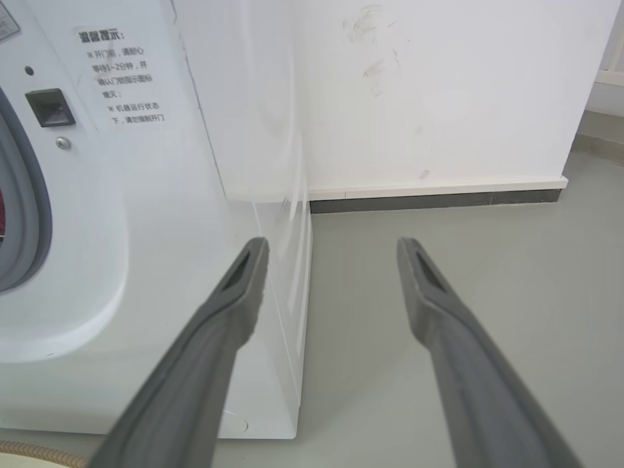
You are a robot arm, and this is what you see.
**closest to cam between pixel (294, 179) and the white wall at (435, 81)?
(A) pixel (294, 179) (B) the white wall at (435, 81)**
A

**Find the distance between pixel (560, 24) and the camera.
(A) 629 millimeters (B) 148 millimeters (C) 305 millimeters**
A

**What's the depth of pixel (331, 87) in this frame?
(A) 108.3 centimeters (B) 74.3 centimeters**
B

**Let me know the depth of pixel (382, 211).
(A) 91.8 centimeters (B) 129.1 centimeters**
A

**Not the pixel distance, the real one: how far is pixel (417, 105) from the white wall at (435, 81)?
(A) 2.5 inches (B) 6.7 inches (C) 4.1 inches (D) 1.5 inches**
A

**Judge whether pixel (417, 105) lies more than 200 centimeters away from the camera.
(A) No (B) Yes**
A

